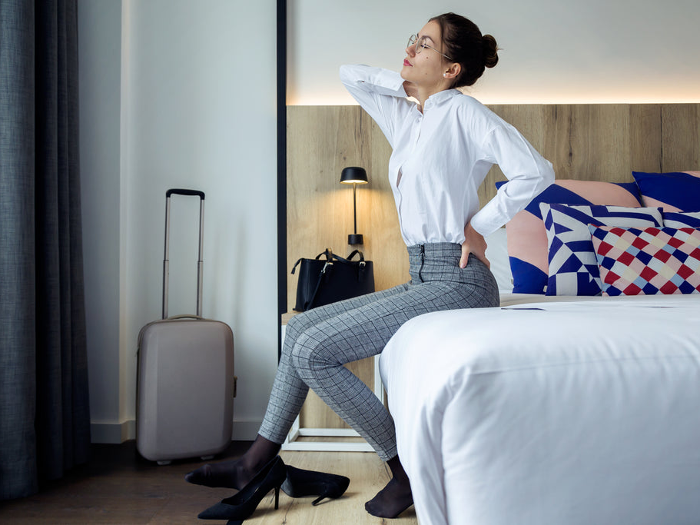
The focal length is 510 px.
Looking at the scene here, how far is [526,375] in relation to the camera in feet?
2.07

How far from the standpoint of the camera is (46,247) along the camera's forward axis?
2031 millimetres

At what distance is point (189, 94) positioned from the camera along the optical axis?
8.80ft

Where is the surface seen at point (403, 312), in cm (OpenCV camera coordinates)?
(13, 12, 125)

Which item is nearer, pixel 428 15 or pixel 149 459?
pixel 149 459

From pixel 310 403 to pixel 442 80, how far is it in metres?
1.48

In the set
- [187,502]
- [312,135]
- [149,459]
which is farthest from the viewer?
[312,135]

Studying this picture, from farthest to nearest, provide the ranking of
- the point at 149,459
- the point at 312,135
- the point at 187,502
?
the point at 312,135
the point at 149,459
the point at 187,502

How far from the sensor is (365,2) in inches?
104

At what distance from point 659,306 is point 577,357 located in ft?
1.76

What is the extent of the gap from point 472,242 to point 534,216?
2.69ft

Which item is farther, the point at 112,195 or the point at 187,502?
the point at 112,195

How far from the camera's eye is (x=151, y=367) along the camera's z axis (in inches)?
85.9

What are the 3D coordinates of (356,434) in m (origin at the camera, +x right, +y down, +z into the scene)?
(0.03, 0.77, 2.28)

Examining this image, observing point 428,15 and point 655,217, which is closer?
point 655,217

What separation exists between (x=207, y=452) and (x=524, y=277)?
1.53 metres

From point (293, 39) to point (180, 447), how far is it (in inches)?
80.2

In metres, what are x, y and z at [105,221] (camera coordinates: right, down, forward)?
(-1.22, -0.20, 2.58)

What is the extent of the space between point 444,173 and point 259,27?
1.75 metres

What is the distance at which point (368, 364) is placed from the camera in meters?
2.20

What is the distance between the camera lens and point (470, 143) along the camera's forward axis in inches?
56.5

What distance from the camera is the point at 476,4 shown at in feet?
8.57

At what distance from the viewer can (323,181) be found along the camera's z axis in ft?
8.35
